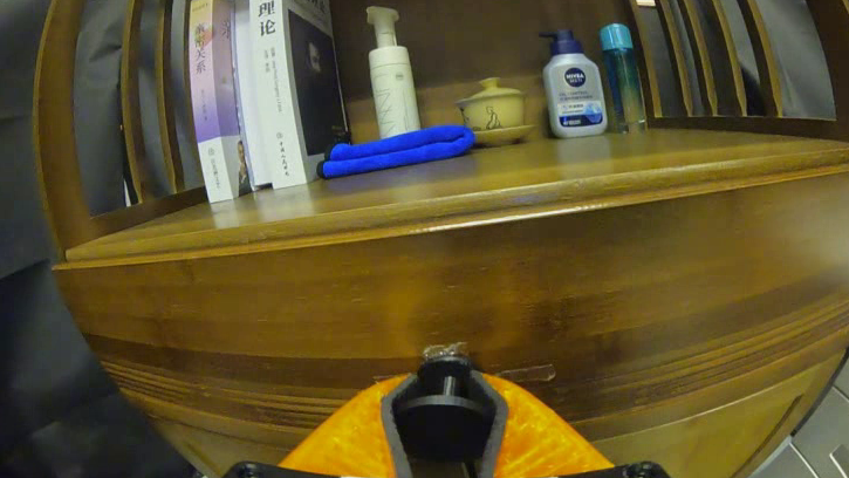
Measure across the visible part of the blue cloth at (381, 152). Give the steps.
Actual size ≈ 13.5 cm
Endpoints: (321, 163), (474, 136)
Apparent size = √((474 - 321)² + (163 - 136)²) = 155 px
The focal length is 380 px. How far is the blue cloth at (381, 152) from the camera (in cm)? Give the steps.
Distance = focal length · actual size / apparent size = 380 · 13.5 / 155 = 33.1 cm
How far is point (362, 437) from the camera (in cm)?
9.7
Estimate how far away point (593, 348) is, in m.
0.141
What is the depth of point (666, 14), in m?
0.315
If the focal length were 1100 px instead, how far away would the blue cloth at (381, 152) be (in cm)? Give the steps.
Distance = focal length · actual size / apparent size = 1100 · 13.5 / 155 = 95.8 cm
